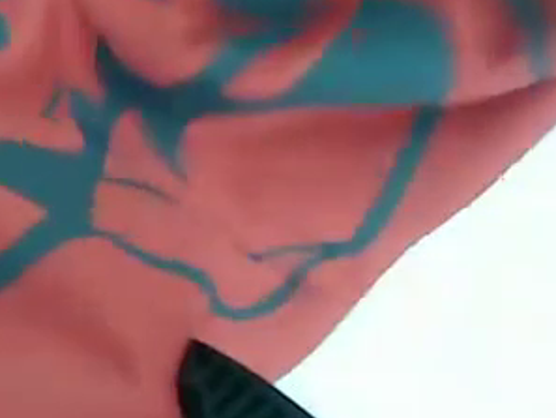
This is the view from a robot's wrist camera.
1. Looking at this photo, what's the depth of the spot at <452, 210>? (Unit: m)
roughly 0.176 metres
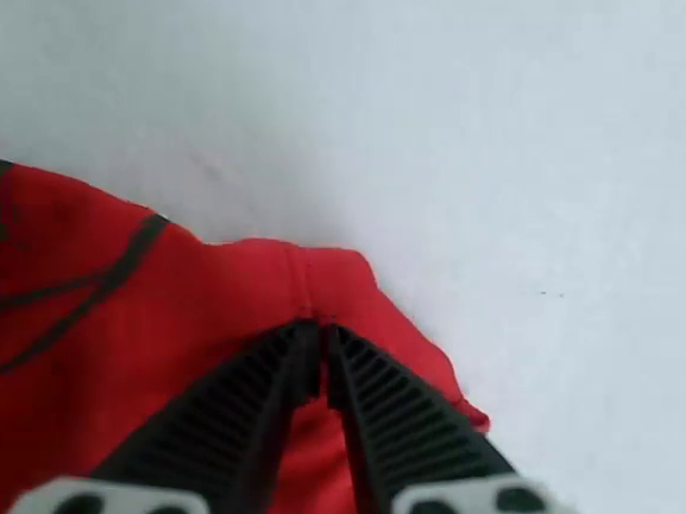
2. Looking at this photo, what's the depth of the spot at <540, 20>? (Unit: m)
roughly 0.137 metres
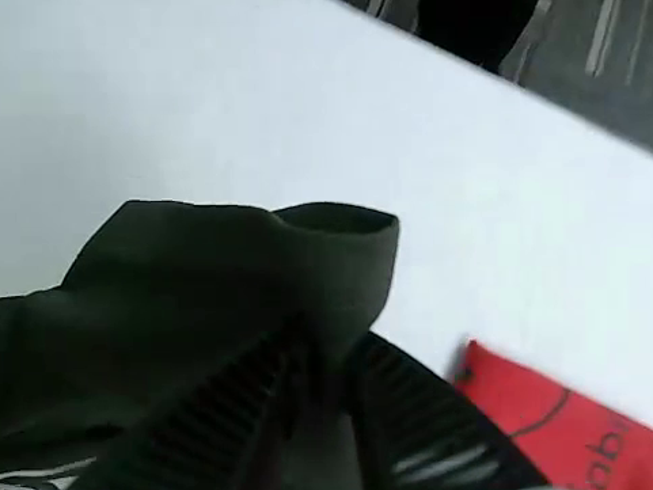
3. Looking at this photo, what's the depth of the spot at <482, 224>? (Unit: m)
roughly 0.330 metres
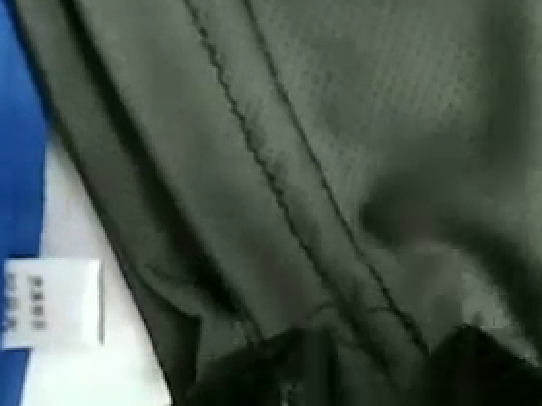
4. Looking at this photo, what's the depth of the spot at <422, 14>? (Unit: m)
roughly 0.115 metres
